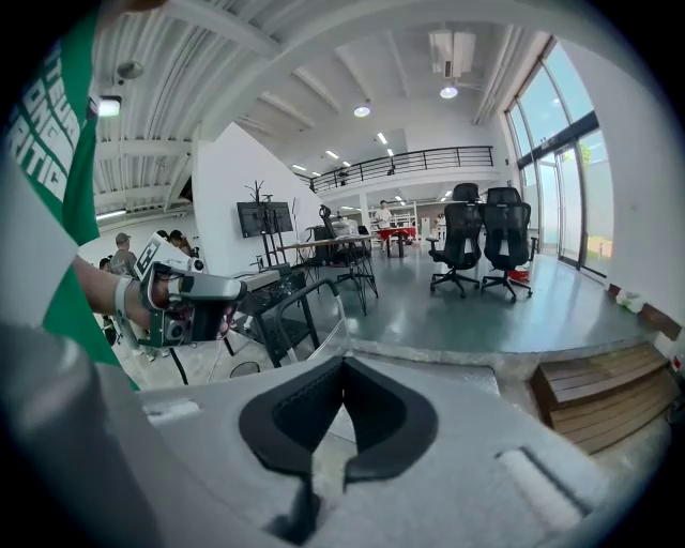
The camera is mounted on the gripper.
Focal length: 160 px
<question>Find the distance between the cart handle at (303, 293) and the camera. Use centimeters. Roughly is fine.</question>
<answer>80 centimeters</answer>
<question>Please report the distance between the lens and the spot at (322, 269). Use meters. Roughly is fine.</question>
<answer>3.90 meters</answer>
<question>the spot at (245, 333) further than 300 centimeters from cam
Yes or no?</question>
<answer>no</answer>
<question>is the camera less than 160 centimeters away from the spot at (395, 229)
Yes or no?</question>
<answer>no</answer>
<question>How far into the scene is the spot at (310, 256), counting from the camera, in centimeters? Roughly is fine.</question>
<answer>437 centimeters</answer>
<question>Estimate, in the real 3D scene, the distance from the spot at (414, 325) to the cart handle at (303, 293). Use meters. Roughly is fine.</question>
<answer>0.98 meters</answer>
